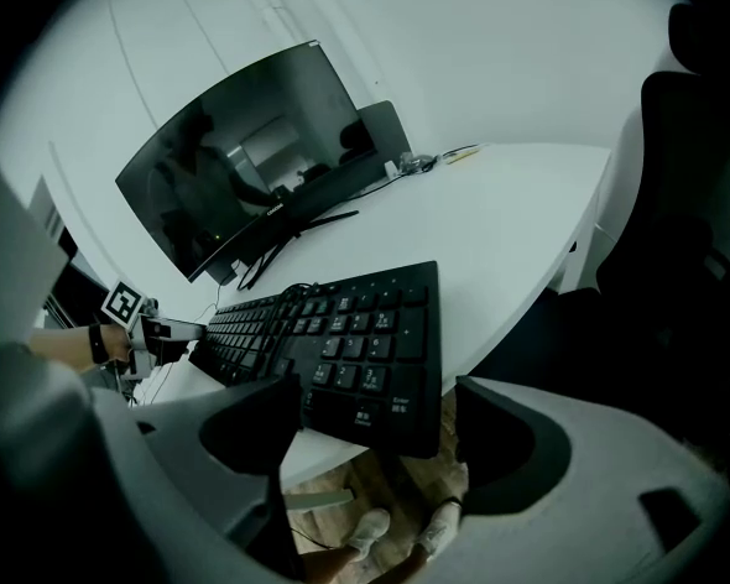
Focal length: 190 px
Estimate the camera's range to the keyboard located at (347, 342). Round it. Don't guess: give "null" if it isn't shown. roughly 13 cm
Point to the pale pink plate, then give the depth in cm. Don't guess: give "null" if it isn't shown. null
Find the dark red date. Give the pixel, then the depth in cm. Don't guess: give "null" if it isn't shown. null
